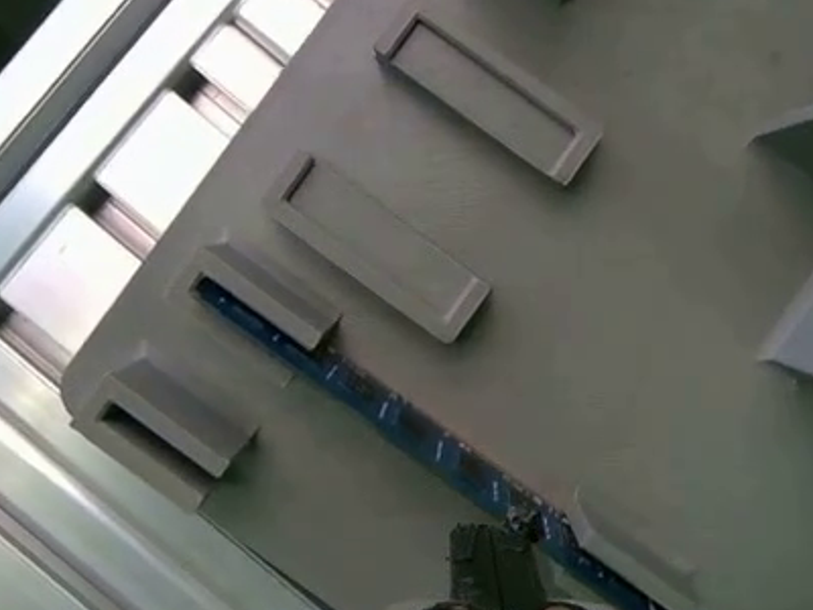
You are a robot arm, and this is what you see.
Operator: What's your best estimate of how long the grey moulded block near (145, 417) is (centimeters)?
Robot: 3.5 cm
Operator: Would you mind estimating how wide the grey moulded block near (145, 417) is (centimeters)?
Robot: 2.4 cm
